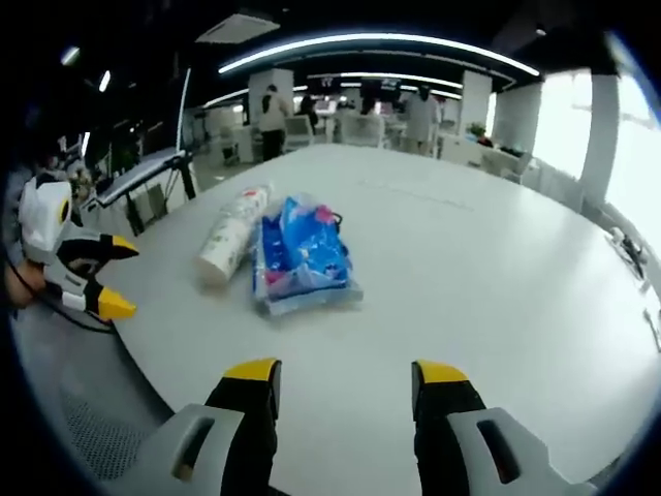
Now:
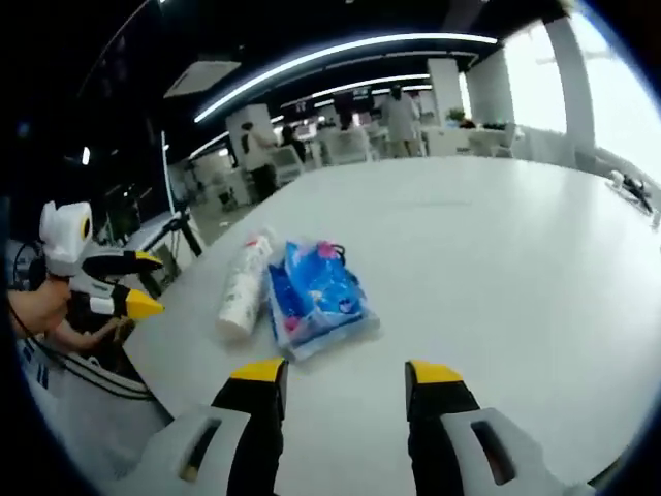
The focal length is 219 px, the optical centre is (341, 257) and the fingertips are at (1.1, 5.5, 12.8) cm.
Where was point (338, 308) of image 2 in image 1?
[324, 272]
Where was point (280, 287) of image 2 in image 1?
[269, 240]
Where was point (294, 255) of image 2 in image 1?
[292, 212]
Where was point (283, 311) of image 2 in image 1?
[267, 263]
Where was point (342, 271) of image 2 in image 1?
[335, 238]
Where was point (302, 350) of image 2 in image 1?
[278, 305]
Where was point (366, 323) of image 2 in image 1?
[348, 293]
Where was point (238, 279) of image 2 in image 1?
[228, 223]
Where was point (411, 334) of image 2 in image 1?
[392, 313]
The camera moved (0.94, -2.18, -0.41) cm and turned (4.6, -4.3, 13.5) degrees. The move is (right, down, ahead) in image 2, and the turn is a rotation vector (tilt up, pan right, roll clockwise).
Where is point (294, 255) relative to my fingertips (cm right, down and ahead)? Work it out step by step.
In image 1: (292, 212)
Lens distortion: too large to triangulate
Estimated depth ≈ 29.8 cm
Right of the camera = (x - centre x) · depth / focal length = (294 - 341) · 29.8 / 219 = -6.4 cm
Down from the camera = (y - centre y) · depth / focal length = (255 - 257) · 29.8 / 219 = -0.3 cm
From the fingertips = (right, down, depth) - fingertips = (-6.4, -0.3, 29.8) - (1.1, 5.5, 12.8) = (-7.5, -5.8, 17.0) cm
Between the fingers? no
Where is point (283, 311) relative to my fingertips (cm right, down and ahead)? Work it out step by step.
In image 1: (267, 263)
Lens distortion: too large to triangulate
Estimated depth ≈ 25.9 cm
Right of the camera ≈ -7.2 cm
Down from the camera ≈ 6.7 cm
From the fingertips = (right, down, depth) - fingertips = (-7.2, 6.7, 25.9) - (1.1, 5.5, 12.8) = (-8.3, 1.2, 13.1) cm
Between the fingers? no
